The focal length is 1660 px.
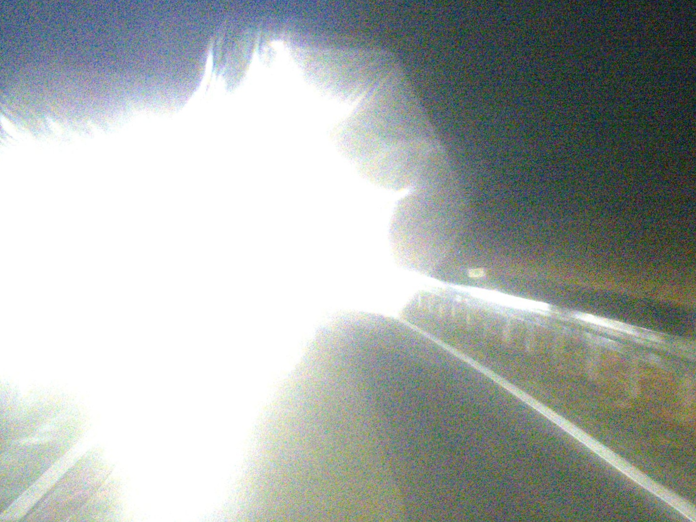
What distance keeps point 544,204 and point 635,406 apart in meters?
29.8

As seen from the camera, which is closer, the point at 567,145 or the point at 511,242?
the point at 511,242

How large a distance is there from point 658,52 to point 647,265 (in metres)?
9.24

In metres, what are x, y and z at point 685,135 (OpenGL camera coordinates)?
(6.65, 2.45, -32.69)

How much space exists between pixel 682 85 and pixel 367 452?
20.2 meters

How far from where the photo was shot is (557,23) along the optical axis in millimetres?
34413

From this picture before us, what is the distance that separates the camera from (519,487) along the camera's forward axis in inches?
400

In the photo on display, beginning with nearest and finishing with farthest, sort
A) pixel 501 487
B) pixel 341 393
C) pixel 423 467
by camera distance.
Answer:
pixel 501 487 < pixel 423 467 < pixel 341 393

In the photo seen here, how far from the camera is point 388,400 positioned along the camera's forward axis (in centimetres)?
1539

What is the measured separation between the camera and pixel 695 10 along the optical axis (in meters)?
28.5

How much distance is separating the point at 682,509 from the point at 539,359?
10332 mm

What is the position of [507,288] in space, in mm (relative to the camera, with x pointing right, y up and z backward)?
(3043, -530, -31707)

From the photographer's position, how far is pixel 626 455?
11.5 metres

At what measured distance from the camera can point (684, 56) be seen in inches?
1133

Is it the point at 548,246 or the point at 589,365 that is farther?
the point at 548,246

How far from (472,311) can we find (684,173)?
4508 millimetres

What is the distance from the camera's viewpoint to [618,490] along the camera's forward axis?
9748 millimetres

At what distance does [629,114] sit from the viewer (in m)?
33.1

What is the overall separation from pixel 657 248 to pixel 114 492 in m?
14.4

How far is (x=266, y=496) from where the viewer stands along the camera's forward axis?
31.6 ft

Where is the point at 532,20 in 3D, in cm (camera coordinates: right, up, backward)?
(430, 559, -3869)

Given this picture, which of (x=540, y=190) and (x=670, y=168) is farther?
(x=540, y=190)

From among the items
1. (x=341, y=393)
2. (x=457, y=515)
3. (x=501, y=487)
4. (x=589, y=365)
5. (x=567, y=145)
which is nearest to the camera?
(x=457, y=515)
